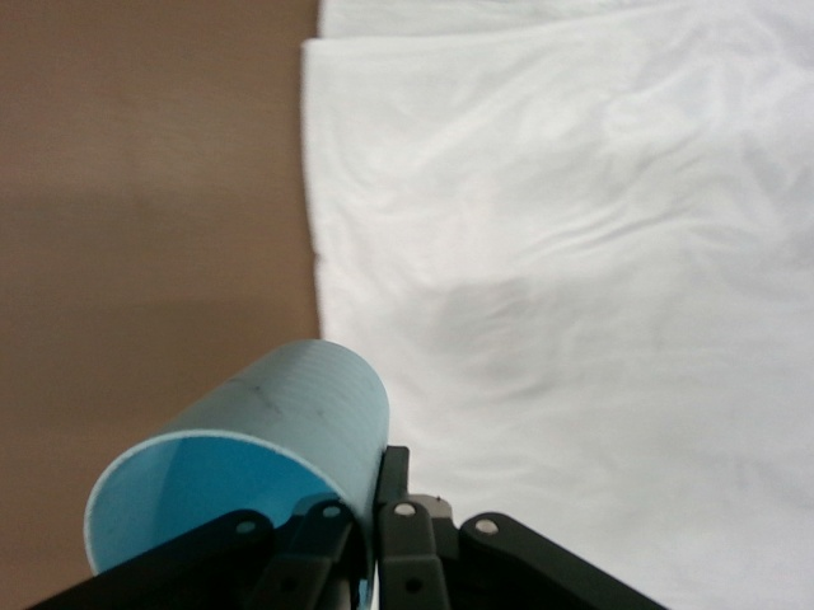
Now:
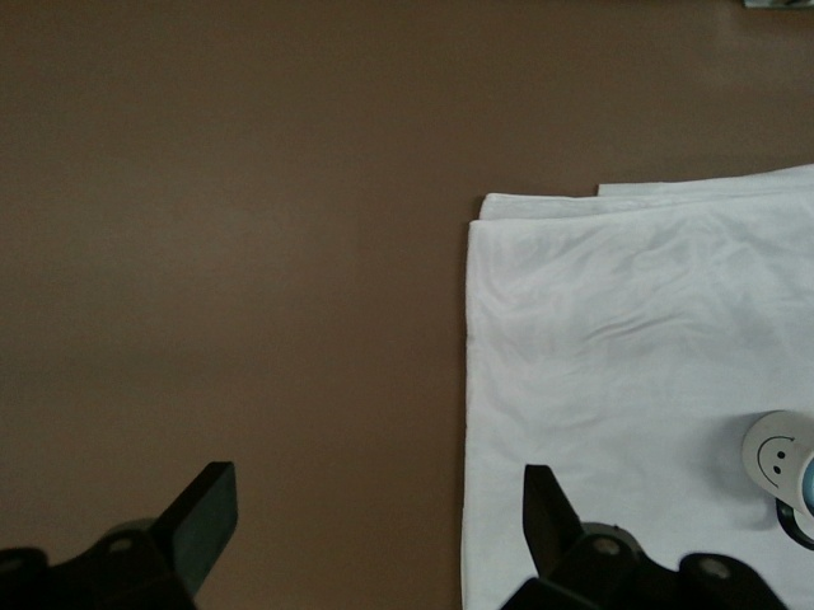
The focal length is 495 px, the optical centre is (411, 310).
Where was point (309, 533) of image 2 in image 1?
hidden
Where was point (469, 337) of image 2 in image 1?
[320, 257]
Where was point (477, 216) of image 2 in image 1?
[318, 31]
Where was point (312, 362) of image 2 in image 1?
[71, 305]
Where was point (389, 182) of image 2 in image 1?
out of view
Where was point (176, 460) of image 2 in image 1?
out of view
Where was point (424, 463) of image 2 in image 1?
hidden
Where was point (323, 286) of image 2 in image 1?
[66, 174]
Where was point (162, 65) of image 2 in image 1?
out of view
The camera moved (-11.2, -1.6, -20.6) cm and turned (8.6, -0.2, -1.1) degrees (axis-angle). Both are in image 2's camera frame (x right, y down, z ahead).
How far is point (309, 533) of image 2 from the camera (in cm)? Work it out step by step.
Same point in image 1: hidden, so can't triangulate
Depth ≈ 53.7 cm
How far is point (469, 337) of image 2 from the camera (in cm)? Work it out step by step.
Same point in image 1: (320, 257)
Lens distortion: small
With the camera's turn undone = (320, 257) rotated by (-8.6, 0.2, 1.1) degrees = (323, 330)
Parallax in x = 323 - 469 = -146 px
Pixels from centre = 323 - 411 = -88 px
Depth = (focal length * move right - pixels from centre * move ahead) / parallax = (495 * (-11.2) - (-88) * (-20.6)) / (-146) = (-5544 - 1812.8) / (-146) = -7356.8 / (-146) = 50.4 cm
